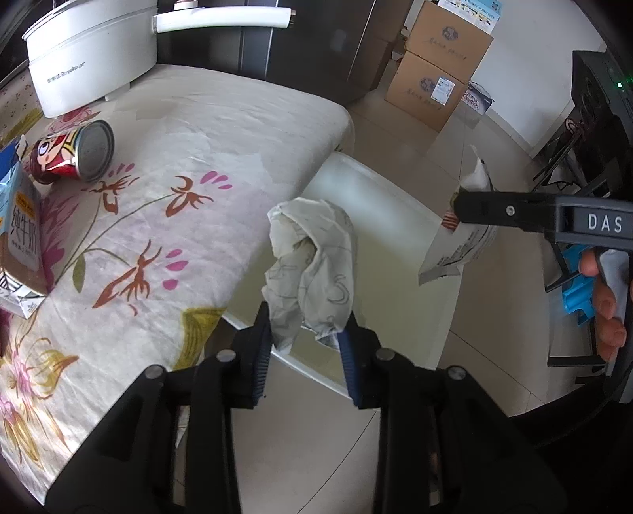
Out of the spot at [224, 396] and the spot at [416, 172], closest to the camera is the spot at [224, 396].
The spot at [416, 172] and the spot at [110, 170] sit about 81.7 cm from each other.
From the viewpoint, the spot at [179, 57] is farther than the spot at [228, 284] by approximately 26.7 cm.
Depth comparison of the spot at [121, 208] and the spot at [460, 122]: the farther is the spot at [460, 122].
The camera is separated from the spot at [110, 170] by 14.6 cm.
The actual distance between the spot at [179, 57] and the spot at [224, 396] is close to 67.0 cm.
